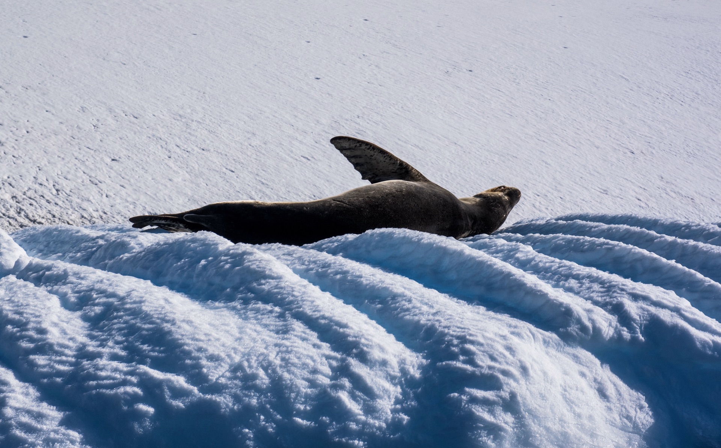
The seal: how wide? Answer: Roughly 0.54 metres
Figure out the length of the seal. Answer: Roughly 2.20 metres
Please report the distance between the lens and the seal. Answer: Roughly 4.57 metres
